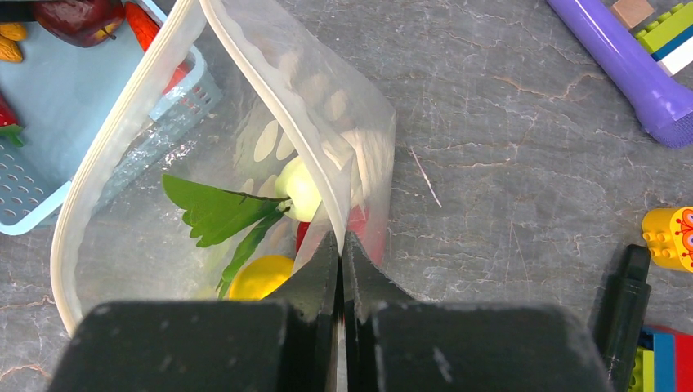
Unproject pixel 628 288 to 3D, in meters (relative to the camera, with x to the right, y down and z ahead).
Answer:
(0.270, 0.087, 0.334)

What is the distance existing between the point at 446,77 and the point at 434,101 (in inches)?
1.18

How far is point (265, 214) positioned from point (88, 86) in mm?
318

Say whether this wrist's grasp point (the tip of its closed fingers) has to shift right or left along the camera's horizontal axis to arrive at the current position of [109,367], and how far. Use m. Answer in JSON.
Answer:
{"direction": "left", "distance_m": 0.019}

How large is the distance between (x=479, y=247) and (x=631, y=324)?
15.0cm

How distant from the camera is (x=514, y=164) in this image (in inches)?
14.40

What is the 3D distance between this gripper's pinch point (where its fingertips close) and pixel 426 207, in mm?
228

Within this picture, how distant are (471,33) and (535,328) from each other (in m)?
0.41

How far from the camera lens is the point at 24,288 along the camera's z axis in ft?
1.15

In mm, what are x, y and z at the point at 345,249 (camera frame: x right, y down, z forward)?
(0, 18, 121)

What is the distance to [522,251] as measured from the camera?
0.36m

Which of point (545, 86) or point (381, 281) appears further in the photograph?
point (545, 86)

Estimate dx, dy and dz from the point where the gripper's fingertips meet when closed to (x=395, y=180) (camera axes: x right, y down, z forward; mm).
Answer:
(54, -34, 214)

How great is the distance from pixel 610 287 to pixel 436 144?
0.735 ft

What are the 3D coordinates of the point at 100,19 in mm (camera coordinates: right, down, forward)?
(-229, -167, 328)

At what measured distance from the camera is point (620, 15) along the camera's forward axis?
350 mm

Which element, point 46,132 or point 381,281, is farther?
point 46,132

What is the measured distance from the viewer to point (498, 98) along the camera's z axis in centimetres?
37.1

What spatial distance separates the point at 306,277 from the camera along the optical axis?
9.5 cm

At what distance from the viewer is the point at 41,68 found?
1.198 ft

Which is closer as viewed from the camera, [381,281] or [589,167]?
[381,281]

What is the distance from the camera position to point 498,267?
358mm

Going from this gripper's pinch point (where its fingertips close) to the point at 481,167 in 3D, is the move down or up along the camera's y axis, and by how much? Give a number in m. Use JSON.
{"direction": "up", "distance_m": 0.047}

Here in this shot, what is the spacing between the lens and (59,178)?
356mm

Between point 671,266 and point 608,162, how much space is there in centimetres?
11.5
